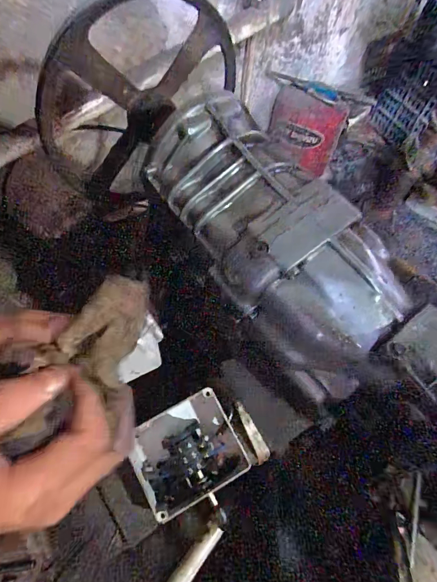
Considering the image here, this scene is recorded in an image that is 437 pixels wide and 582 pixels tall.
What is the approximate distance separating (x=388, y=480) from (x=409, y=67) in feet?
4.970

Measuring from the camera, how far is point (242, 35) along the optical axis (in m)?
0.969

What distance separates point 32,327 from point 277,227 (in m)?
0.270

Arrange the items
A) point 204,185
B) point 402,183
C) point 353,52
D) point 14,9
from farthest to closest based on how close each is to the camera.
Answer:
point 353,52 → point 402,183 → point 14,9 → point 204,185

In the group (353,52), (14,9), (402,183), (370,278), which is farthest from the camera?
(353,52)

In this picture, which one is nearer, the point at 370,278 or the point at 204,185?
the point at 370,278

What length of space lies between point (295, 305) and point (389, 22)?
1.520m

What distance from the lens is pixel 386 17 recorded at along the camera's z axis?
53.30 inches

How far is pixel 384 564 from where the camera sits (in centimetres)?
37.0

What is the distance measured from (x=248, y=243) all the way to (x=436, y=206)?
50.54 inches

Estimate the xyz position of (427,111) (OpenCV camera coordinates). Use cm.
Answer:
(82.9, -71.3, 141.0)

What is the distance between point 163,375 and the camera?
0.447m

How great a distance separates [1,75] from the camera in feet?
2.734

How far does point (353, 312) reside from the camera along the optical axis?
376 millimetres

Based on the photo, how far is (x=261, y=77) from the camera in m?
1.291

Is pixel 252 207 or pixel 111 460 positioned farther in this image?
pixel 252 207

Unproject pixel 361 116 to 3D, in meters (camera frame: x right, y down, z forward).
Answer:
(0.636, -0.776, 1.579)

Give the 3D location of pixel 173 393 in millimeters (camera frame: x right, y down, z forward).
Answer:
(-56, 129, 445)

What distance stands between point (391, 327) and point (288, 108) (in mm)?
1091

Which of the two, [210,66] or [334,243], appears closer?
[334,243]

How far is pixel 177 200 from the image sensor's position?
440mm

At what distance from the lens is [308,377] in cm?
42.4

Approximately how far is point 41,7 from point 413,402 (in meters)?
1.001
